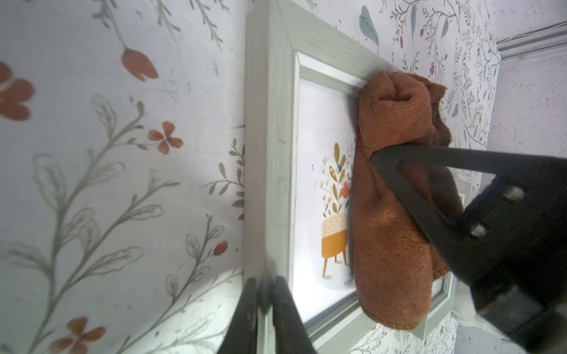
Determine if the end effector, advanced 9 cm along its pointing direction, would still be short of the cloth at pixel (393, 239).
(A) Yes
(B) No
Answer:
B
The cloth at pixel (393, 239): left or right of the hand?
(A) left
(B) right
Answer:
B
